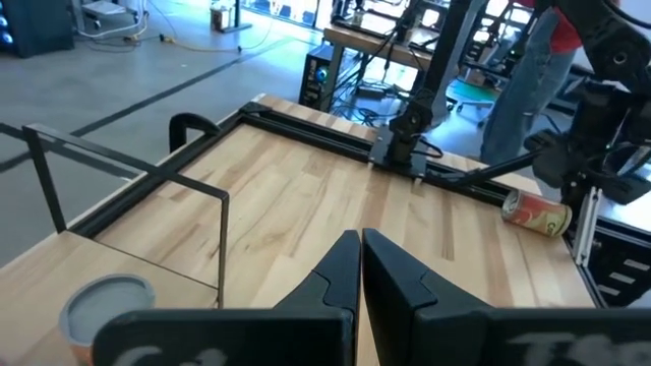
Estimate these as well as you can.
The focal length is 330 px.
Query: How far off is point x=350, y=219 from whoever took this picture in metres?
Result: 0.57
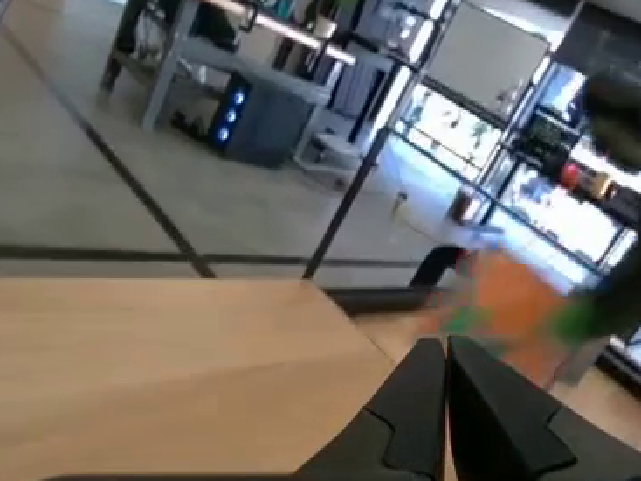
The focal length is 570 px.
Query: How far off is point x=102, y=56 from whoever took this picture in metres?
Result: 4.37
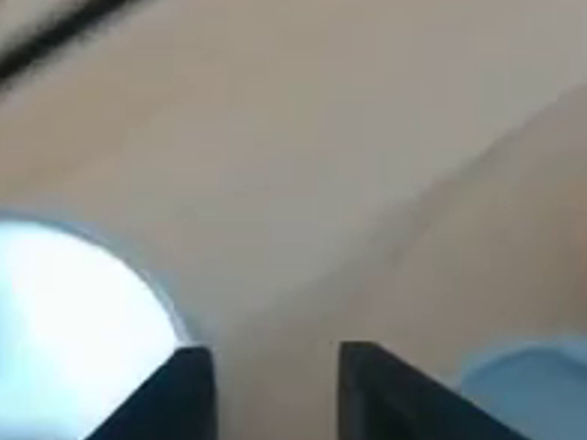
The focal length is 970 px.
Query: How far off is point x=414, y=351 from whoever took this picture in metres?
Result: 0.25
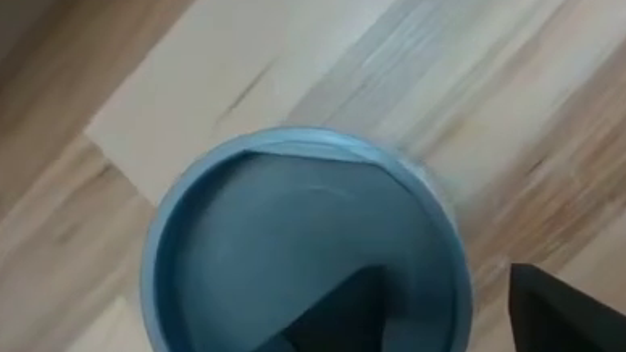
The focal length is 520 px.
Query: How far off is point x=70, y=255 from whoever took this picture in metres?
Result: 0.18
